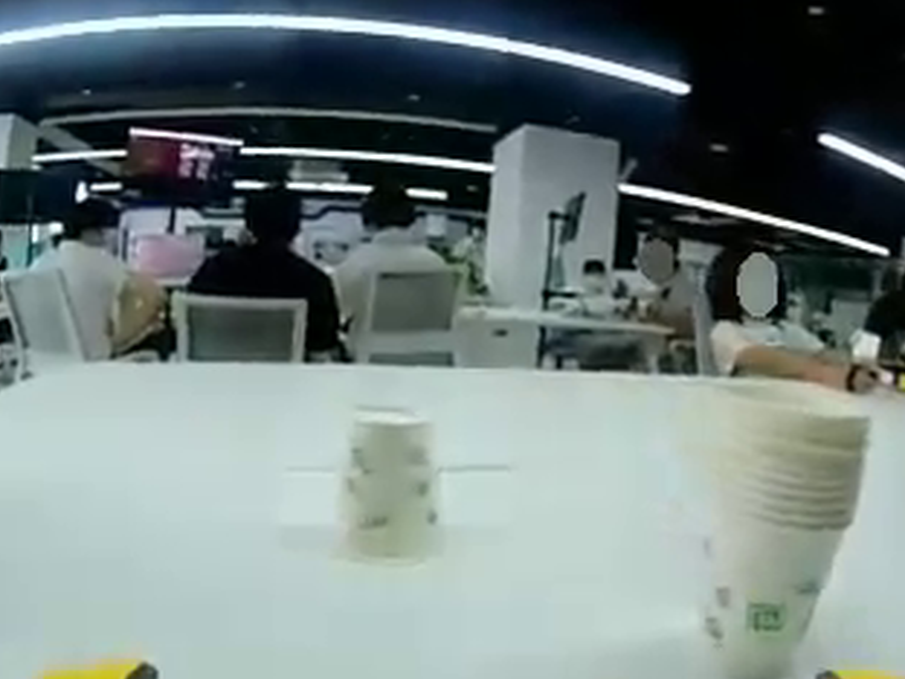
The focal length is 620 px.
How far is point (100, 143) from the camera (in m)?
5.67
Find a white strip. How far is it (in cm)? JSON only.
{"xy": [845, 149], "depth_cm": 436.1}
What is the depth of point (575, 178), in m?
5.32
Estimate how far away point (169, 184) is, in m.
2.56
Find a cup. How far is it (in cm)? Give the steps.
Location: (387, 483)
Edges: (388, 410), (388, 558)
Apparent size = 558 - 410 = 148 px
Physical size ≈ 8.8 cm
Distance = focal length · physical size / apparent size = 620 · 8.8 / 148 = 36.9 cm
